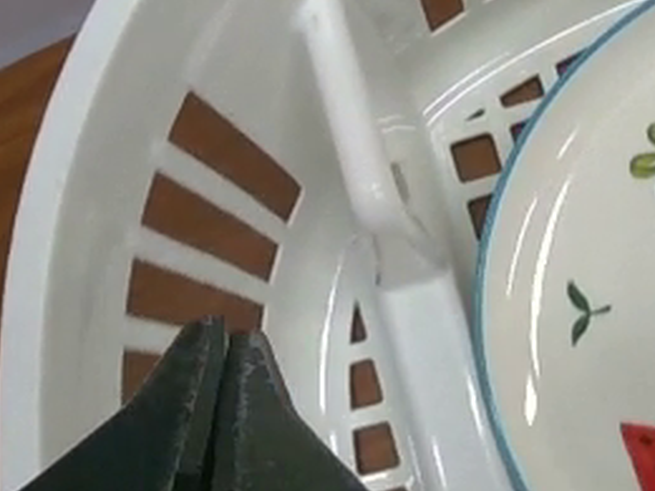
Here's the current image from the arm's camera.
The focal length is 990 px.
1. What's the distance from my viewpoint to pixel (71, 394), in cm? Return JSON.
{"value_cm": 21.4}
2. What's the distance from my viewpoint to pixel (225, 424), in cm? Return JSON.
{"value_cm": 10.3}
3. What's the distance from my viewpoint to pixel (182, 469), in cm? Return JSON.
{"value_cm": 8.9}
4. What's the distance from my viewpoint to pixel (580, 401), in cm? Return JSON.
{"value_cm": 29.3}
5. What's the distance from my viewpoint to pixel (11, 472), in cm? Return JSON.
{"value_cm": 20.1}
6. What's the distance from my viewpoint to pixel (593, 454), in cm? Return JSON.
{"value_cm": 29.0}
